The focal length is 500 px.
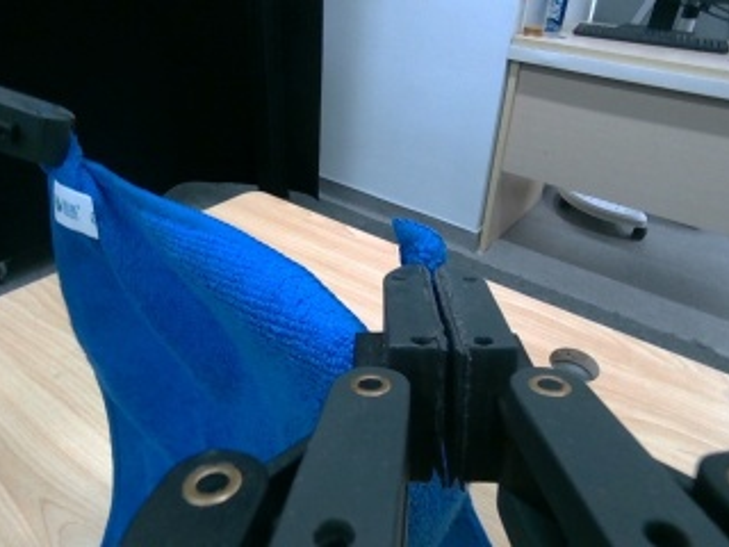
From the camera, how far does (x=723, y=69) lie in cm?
118.3

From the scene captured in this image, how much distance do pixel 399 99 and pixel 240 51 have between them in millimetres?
577

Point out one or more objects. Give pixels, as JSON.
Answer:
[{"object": "cloth", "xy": [199, 331]}]

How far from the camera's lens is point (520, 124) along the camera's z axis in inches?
60.86

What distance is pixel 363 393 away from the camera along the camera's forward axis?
66 mm

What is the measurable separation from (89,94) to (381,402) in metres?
1.615

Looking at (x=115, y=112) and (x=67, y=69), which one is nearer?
(x=67, y=69)

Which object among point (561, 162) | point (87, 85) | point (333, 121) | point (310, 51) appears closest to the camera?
point (87, 85)

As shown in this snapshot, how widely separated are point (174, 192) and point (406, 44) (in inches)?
36.56

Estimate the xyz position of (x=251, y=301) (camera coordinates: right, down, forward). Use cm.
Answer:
(-2.5, 0.6, 11.1)

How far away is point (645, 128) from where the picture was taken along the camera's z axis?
1.324 meters

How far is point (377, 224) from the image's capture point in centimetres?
189.1

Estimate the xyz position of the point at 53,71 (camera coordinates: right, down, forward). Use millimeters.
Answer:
(-802, -522, 1308)

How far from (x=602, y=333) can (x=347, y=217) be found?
145.8cm

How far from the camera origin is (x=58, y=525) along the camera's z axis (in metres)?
0.352

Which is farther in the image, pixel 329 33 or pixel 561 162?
pixel 329 33

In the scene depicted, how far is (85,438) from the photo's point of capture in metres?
0.411

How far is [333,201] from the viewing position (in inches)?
80.19
